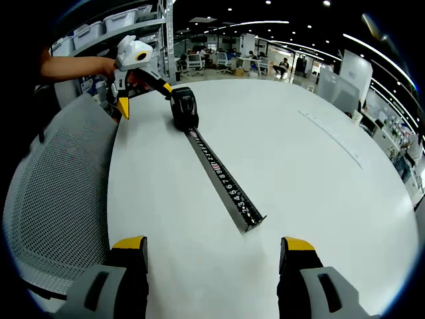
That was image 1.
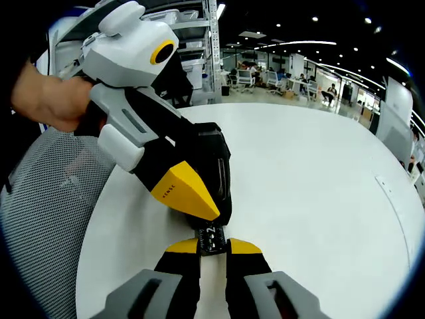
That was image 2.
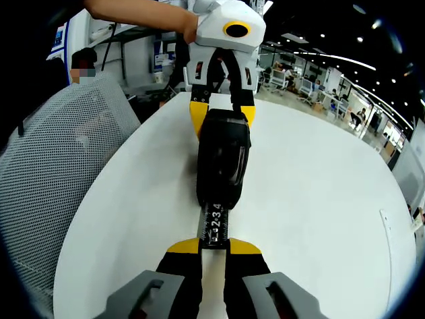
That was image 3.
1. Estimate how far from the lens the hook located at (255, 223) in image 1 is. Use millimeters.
146
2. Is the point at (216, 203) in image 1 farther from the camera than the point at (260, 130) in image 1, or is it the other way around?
point at (260, 130) in image 1
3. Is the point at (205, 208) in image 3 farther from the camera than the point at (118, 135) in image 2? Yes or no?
Yes.
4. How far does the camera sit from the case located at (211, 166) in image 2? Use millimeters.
117
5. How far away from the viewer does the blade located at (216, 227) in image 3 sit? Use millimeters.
120
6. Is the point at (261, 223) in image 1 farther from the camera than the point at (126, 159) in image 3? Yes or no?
No.
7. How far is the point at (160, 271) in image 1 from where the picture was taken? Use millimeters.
117
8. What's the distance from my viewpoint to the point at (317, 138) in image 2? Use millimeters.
279
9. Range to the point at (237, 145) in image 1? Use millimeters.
256
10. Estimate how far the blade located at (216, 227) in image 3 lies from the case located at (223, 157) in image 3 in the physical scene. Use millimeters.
64
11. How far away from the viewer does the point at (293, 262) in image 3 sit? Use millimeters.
101
